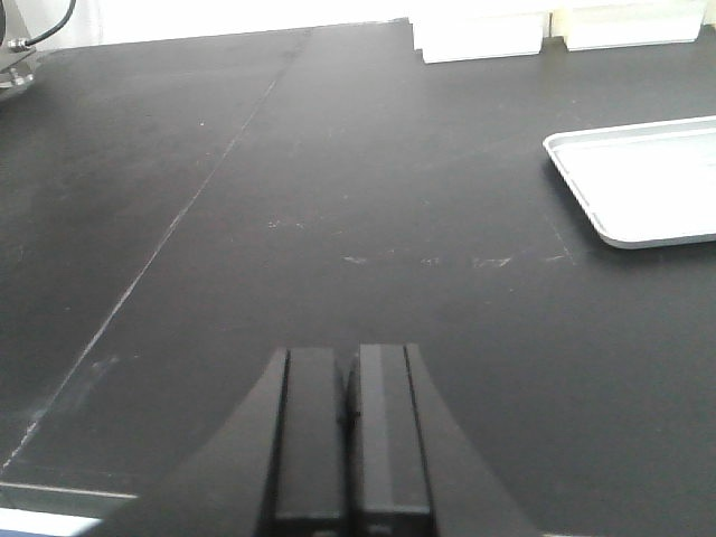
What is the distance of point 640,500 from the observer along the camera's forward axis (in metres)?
0.216

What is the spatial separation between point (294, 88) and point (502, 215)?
358mm

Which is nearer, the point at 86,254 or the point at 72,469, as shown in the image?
the point at 72,469

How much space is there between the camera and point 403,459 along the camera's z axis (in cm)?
8.1

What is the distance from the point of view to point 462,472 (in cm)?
7.7

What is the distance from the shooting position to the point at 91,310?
35.3 cm

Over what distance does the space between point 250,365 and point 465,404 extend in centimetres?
11.5

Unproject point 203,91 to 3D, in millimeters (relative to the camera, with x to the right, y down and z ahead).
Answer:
(-176, -189, 687)

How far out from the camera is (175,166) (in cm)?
52.0

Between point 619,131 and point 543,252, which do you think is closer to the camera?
point 543,252

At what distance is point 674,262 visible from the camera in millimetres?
316

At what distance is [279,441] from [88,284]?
0.334m

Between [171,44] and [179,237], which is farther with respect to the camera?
[171,44]

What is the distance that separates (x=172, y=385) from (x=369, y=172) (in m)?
0.235

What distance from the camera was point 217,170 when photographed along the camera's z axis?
49.8 centimetres

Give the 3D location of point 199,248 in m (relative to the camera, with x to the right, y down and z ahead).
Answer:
(-0.105, 0.004, 0.398)

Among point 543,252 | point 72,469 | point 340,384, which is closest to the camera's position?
point 340,384

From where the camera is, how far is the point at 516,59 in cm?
61.7

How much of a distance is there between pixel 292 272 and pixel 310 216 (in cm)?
6.5

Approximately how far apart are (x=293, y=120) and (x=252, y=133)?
0.045m

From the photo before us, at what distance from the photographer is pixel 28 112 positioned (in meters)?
0.712

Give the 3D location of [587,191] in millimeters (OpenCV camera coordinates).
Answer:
(162, -35, 371)

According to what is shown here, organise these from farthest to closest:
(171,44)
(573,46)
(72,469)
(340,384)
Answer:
(171,44), (573,46), (72,469), (340,384)
